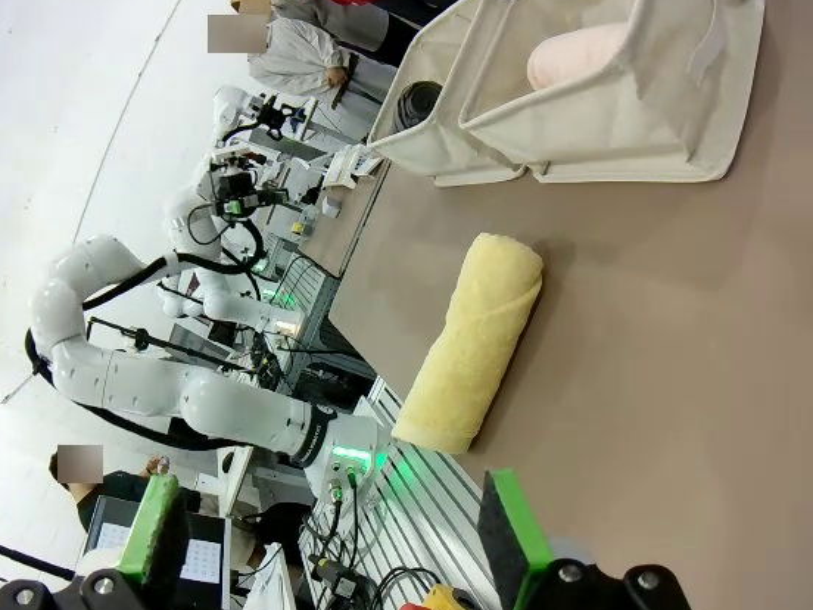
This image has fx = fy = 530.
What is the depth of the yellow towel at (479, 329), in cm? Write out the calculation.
Actual size ≈ 21.2 cm
Opposite edges: (429, 449), (516, 242)
Size in pixels = √((516 − 429)² + (449 − 242)²) = 225 px
Distance from the camera = focal length × actual size / size in pixels = 530 × 21.2 / 225 = 49.9 cm
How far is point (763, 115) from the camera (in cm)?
28.3
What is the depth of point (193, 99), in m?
4.201
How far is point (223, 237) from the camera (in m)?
1.138
